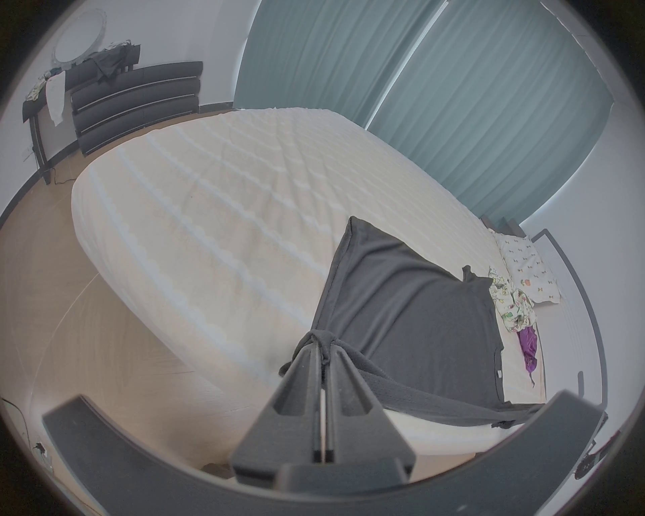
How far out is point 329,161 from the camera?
479 millimetres

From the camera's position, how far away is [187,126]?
32.2 cm

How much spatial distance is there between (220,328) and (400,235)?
0.405m

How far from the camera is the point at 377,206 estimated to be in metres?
0.433

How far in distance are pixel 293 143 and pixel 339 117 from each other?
2.791 feet

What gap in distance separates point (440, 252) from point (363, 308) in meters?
0.366

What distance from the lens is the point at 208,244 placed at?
8.05 inches

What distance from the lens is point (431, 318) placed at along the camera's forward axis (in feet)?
0.946

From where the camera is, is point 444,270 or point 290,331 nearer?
point 290,331

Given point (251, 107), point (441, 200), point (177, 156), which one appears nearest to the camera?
point (177, 156)

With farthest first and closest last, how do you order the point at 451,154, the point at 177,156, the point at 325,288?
1. the point at 451,154
2. the point at 177,156
3. the point at 325,288

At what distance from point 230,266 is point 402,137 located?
1.677 meters

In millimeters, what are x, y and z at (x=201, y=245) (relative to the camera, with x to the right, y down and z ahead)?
(-158, -17, 199)

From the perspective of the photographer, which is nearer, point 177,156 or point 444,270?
point 177,156

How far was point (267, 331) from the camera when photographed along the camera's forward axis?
18.2cm

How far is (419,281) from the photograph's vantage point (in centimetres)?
32.9

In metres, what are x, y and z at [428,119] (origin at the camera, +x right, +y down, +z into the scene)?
(0.859, -1.126, 1.039)

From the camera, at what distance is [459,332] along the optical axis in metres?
0.300

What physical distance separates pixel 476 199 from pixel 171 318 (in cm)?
208.1

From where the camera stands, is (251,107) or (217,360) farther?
(251,107)

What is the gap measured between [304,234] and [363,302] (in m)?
0.141

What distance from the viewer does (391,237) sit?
0.358m

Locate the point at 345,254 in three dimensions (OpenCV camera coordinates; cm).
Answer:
(3.7, -0.7, 28.0)
